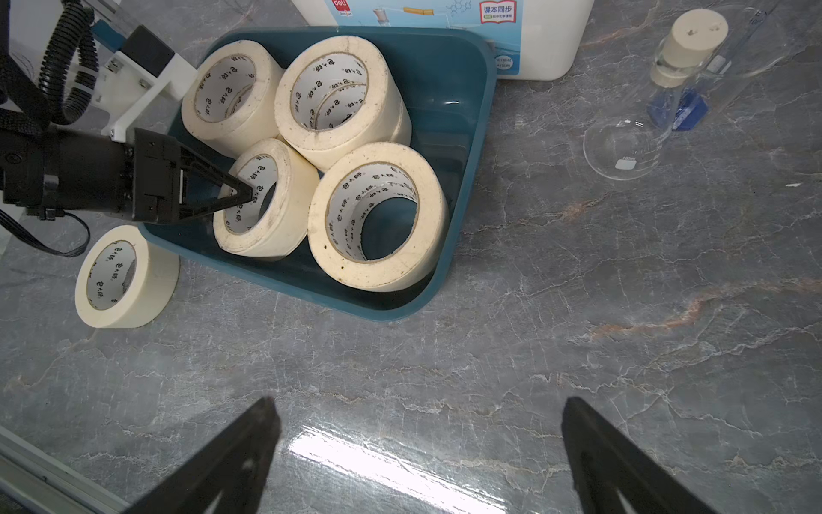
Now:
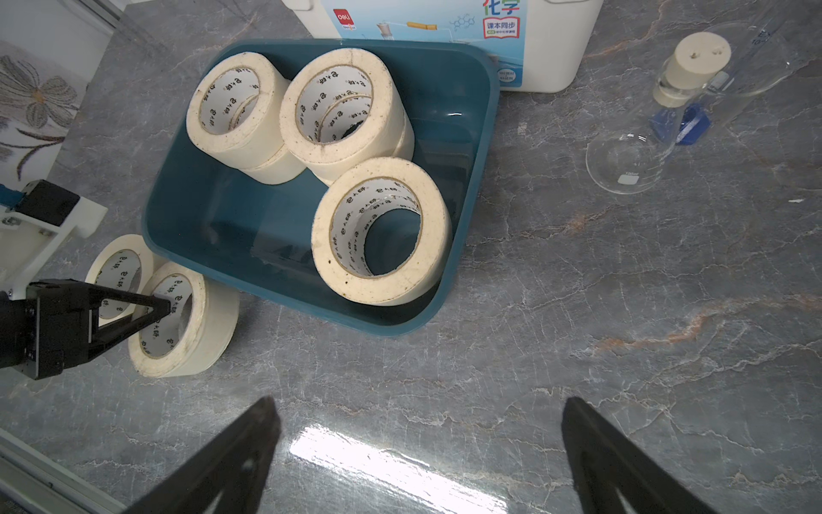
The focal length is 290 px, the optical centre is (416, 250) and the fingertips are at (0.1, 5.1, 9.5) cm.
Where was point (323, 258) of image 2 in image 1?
[319, 243]
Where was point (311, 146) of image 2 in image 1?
[305, 133]
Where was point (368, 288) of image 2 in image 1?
[364, 272]
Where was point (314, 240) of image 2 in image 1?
[310, 225]
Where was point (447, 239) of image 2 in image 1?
[444, 223]
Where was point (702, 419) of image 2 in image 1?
[700, 403]
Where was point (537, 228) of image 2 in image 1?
[534, 215]
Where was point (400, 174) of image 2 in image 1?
[396, 159]
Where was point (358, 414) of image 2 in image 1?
[355, 403]
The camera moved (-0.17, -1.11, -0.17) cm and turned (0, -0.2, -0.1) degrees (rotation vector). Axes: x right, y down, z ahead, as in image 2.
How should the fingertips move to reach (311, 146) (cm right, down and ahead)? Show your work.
Same point in image 1: (305, 133)
Lens distortion: small
Corrected for the turn = (305, 133) rotated by (0, 0.2, 0.1) degrees = (306, 133)
Disparity in y = 133 - 146 = -13 px
Pixels from centre = 133 - 250 = -117 px
Depth = (focal length * move down - pixels from centre * move ahead) / disparity = (290 * (-1.11) - (-117) * (-0.17)) / (-13) = (-321.9 - 19.89) / (-13) = -341.79 / (-13) = 26.3 cm
Right of the camera: about -9.6 cm
Down from the camera: about -8.7 cm
From the fingertips = (right, down, depth) - fingertips = (-9.6, -8.7, 26.3) - (0.1, 5.1, 9.5) = (-9.7, -13.8, 16.8) cm
Between the fingers? no
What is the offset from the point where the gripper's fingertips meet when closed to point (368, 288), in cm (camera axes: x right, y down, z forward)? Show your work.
Same point in image 1: (364, 272)
Lens distortion: small, but non-square pixels can throw off triangulation
Estimated depth: about 22.2 cm
Right of the camera: about -3.7 cm
Down from the camera: about 2.7 cm
From the fingertips = (right, down, depth) - fingertips = (-3.7, 2.7, 22.2) - (0.1, 5.1, 9.5) = (-3.8, -2.4, 12.7) cm
Between the fingers? no
